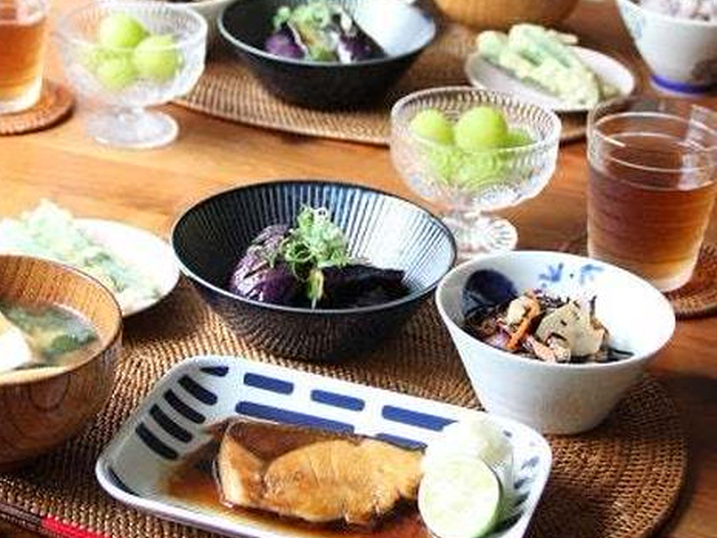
**Question:** Would you say the small white bowl @ x=560, y=381 is wider than 20 centimetres? Answer yes or no.
**Answer:** no

**Question:** Tell me how far into the scene the white ceramic plate @ x=306, y=406 sits, measured from the camera. Roughly is fine. Spell it out.
**Answer:** one hundred fourteen centimetres

**Question:** Can you tell how far the black striped bowl @ x=366, y=236 is from the camera? Roughly is fine. Spell it out.
**Answer:** one hundred twenty-seven centimetres

**Question:** Please tell me how long the black striped bowl @ x=366, y=236 is. Roughly is fine. Spell it out.
**Answer:** fifteen centimetres

